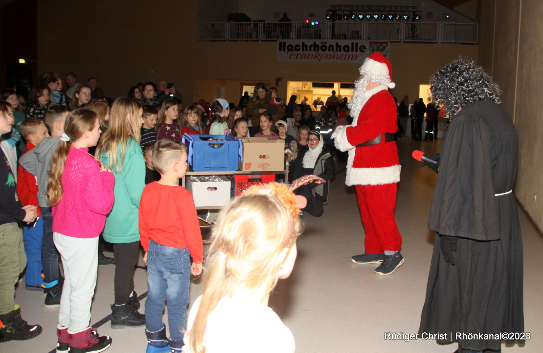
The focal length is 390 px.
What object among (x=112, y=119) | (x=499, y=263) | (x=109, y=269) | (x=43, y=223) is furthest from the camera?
(x=109, y=269)

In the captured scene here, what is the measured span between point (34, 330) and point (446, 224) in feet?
8.87

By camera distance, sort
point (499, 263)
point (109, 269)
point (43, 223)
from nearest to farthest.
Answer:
point (499, 263), point (43, 223), point (109, 269)

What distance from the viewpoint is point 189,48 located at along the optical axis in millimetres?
16938

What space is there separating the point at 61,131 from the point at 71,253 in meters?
1.16

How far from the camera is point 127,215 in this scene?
2686 mm

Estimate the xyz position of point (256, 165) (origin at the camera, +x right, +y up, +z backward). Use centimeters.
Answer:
(-17, 12, -434)

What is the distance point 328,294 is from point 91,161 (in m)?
2.16

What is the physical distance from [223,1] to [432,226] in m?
19.2

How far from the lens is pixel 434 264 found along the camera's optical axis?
7.90 feet

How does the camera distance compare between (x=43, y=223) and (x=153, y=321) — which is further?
(x=43, y=223)

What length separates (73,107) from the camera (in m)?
4.61

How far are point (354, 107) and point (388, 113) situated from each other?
389 mm

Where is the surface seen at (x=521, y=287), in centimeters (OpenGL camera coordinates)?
(148, -66, -233)

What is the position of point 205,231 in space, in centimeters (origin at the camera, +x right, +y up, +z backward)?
(-79, -66, -467)

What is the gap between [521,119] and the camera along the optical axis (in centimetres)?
619

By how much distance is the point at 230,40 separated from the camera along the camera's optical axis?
16766 millimetres

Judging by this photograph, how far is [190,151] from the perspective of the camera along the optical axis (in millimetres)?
4176

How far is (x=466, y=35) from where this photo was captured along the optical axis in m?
15.8

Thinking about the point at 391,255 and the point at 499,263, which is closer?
the point at 499,263

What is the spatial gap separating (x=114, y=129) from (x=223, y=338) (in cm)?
202

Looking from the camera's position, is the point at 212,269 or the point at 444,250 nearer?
the point at 212,269

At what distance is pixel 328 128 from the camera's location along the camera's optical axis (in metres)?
10.8
